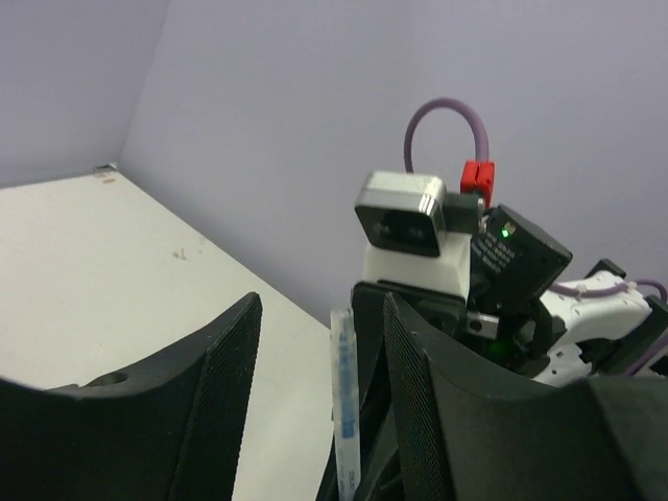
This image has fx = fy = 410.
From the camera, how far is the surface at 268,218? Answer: 32.5 inches
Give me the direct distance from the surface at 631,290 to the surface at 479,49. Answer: 16.3 inches
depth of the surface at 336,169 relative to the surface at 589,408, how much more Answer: 28.3 inches
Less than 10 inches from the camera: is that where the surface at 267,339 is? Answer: no
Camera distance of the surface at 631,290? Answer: 17.7 inches
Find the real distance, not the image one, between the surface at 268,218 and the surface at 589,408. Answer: 32.0 inches
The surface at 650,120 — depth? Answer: 23.1 inches
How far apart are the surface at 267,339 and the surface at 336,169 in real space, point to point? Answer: 13.0 inches
